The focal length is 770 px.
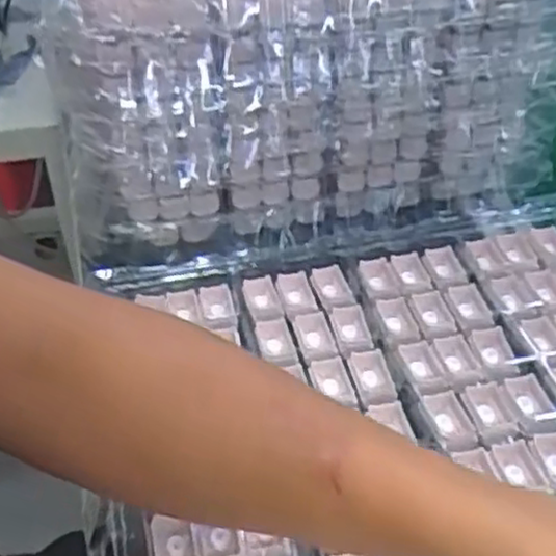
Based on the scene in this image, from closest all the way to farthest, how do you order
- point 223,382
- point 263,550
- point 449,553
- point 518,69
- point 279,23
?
point 449,553, point 223,382, point 263,550, point 279,23, point 518,69

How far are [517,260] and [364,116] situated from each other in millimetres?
147

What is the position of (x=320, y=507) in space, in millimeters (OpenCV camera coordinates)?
(16, 87, 289)

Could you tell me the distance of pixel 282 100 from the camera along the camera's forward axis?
0.512 m

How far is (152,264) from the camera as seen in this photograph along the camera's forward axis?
542 mm

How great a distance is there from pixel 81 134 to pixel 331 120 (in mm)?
168

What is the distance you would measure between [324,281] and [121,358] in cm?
25.3

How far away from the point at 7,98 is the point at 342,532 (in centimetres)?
83.2

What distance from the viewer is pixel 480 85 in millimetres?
550

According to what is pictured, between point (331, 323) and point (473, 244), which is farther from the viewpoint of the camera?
point (473, 244)

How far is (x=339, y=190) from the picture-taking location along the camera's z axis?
22.92 inches

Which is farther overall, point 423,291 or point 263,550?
point 423,291

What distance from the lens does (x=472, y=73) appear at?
1.767 ft

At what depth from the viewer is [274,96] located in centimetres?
50.8

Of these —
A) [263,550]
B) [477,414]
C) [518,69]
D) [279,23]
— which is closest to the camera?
[263,550]

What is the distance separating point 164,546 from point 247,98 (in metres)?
0.287

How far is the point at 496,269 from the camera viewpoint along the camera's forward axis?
52.3 centimetres

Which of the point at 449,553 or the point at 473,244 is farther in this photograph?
the point at 473,244

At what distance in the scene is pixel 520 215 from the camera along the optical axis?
55.9 centimetres

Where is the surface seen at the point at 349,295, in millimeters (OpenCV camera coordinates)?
(48, 12, 509)

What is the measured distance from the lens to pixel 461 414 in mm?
445

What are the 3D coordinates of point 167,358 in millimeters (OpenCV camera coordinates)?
(-43, 31, 300)

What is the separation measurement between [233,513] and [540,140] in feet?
1.345
